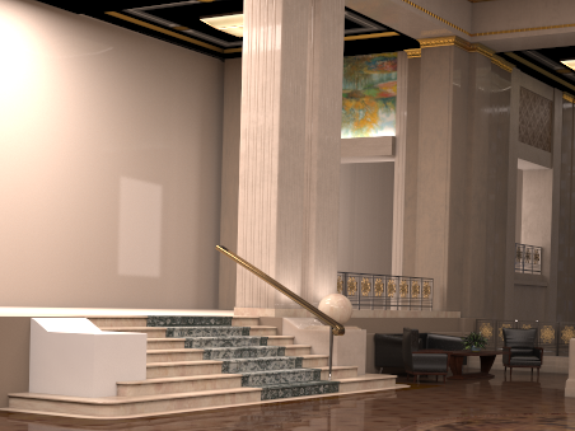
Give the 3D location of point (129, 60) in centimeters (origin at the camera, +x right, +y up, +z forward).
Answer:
(-304, 298, 2246)

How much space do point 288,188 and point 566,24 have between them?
730cm

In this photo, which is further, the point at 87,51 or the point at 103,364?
the point at 87,51

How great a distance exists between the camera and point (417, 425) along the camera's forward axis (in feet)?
36.6

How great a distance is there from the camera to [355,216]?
29507 millimetres

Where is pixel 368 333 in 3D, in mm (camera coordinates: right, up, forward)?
(1349, -1975, 18597)

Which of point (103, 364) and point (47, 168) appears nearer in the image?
point (103, 364)

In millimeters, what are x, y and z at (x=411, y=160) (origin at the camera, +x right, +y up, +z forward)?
(2513, 1098, 22694)

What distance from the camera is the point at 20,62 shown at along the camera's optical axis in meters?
20.2

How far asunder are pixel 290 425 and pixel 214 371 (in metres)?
2.98

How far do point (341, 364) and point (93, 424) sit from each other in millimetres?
5821

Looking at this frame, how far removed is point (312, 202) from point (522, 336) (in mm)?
5151

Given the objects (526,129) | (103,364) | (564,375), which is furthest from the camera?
(526,129)

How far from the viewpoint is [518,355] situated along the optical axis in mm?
19714

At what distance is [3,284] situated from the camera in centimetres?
1967

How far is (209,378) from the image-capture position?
13.1m

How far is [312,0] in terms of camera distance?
1778 cm

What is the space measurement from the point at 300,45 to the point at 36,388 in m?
7.25

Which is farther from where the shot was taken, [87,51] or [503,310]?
[503,310]

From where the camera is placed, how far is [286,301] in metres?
16.7

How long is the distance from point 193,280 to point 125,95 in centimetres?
415

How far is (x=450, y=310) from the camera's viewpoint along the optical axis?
70.1ft

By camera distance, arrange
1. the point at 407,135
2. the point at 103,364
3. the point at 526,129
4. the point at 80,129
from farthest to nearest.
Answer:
the point at 526,129 → the point at 407,135 → the point at 80,129 → the point at 103,364
